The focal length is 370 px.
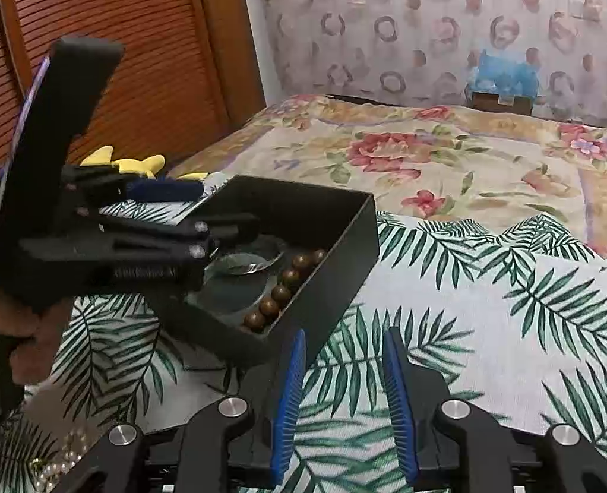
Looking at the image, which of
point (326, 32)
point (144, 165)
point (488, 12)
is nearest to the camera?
point (144, 165)

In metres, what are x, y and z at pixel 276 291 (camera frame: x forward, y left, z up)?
(0.252, 0.019, -0.031)

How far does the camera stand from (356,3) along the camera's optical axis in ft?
5.548

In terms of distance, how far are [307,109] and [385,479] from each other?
4.514 ft

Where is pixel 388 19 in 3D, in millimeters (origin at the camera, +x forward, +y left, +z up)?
(1669, -426, 1235)

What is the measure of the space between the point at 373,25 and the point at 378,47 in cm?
13.8

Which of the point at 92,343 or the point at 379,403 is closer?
the point at 379,403

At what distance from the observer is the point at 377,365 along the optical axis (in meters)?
0.207

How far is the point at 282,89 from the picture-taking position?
2298 mm

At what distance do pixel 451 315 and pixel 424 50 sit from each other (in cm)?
191.6

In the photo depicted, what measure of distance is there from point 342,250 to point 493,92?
1.740 meters

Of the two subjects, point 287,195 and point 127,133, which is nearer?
point 287,195

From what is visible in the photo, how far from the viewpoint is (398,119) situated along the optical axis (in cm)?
122.1

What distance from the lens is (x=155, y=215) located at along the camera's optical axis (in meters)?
0.408

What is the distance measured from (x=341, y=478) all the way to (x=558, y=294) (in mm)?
187

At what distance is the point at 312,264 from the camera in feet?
0.856

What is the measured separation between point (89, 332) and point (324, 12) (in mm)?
2109

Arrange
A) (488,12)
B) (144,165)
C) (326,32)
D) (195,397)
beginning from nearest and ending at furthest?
(195,397), (144,165), (488,12), (326,32)

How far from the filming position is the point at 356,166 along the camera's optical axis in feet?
3.333

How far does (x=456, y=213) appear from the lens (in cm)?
75.9

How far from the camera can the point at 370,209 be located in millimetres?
241

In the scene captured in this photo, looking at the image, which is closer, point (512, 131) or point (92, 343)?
point (92, 343)

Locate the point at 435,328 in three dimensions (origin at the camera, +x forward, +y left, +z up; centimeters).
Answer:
(21.7, -8.3, -5.2)
